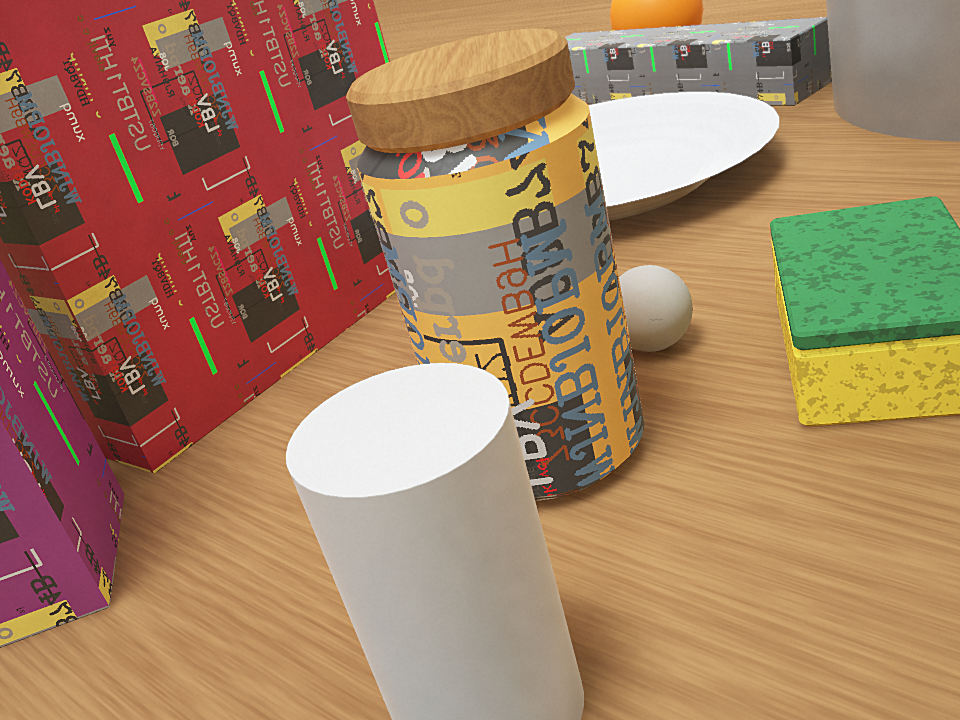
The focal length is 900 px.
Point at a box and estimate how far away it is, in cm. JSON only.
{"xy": [704, 61], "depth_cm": 56.6}
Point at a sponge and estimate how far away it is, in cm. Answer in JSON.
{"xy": [870, 311], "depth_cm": 25.5}
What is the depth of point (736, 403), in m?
0.29
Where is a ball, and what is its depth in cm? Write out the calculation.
Pixel: (655, 307)
Edge pixels: (651, 265), (665, 347)
Apparent size = √((665 − 651)² + (347 − 265)²) = 83 px
True size ≈ 2.9 cm
Depth = focal length × true size ÷ apparent size = 900 × 2.9 ÷ 83 = 31.4 cm
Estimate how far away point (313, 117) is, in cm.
37.9
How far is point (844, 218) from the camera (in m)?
0.31
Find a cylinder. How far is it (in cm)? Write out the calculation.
Pixel: (438, 545)
Edge pixels: (336, 583), (542, 530)
Apparent size = √((542 − 336)² + (583 − 530)²) = 213 px
True size ≈ 4.1 cm
Depth = focal length × true size ÷ apparent size = 900 × 4.1 ÷ 213 = 17.3 cm
